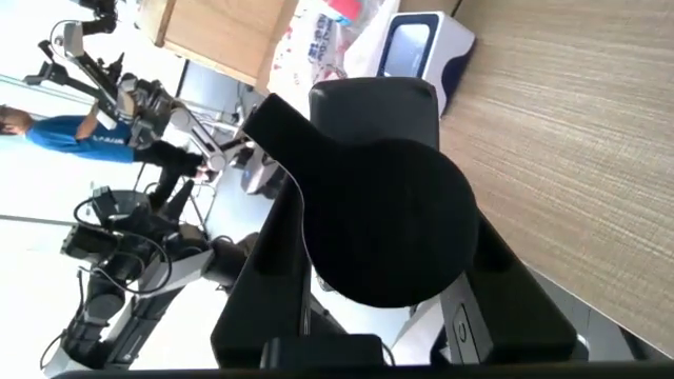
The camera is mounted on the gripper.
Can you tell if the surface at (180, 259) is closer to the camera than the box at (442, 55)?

No

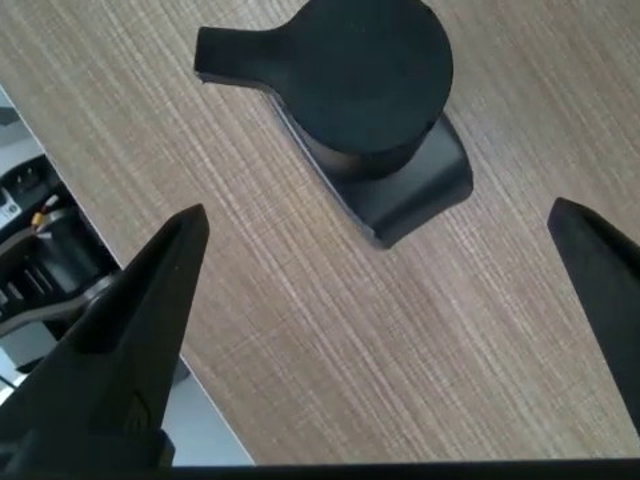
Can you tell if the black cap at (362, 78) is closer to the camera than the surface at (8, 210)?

Yes

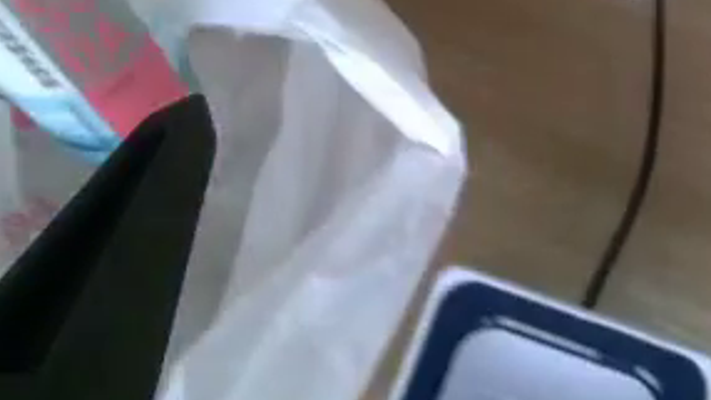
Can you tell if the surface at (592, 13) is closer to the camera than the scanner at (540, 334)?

No

